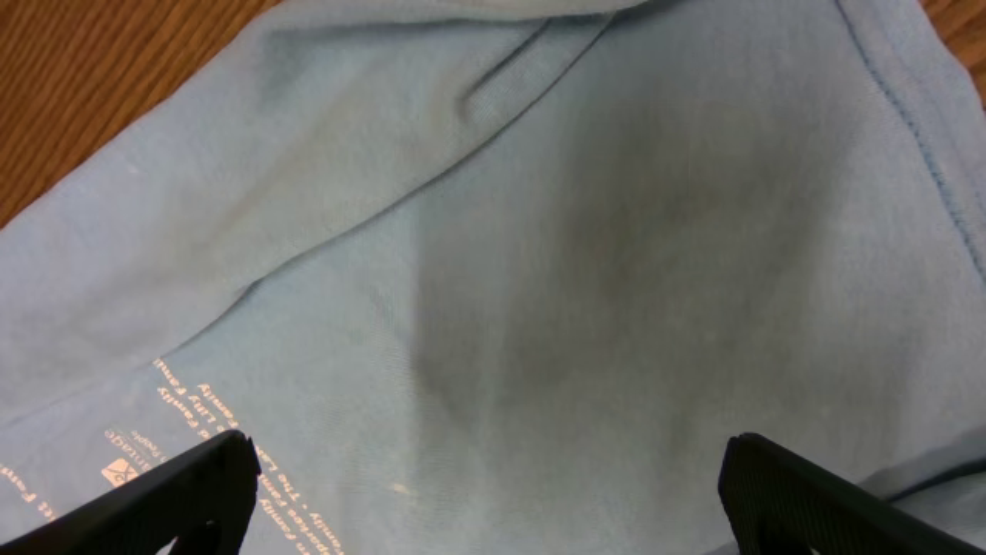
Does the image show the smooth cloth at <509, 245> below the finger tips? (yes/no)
No
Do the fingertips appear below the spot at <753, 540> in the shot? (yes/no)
No
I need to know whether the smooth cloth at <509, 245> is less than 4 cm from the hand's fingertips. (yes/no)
No
